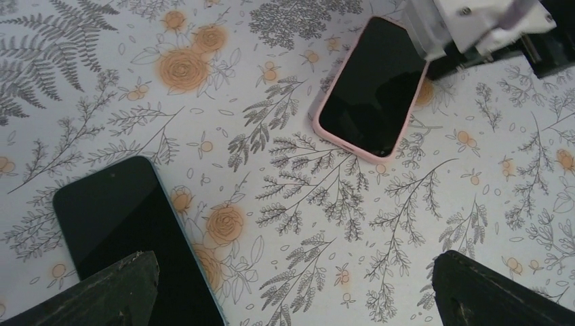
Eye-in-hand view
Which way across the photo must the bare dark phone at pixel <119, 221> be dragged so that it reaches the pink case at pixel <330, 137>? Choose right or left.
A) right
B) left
A
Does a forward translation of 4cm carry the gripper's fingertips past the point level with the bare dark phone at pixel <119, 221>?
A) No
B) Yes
A
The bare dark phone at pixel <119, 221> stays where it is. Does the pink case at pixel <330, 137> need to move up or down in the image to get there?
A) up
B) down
B
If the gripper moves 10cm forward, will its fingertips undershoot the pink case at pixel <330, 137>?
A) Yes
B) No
A
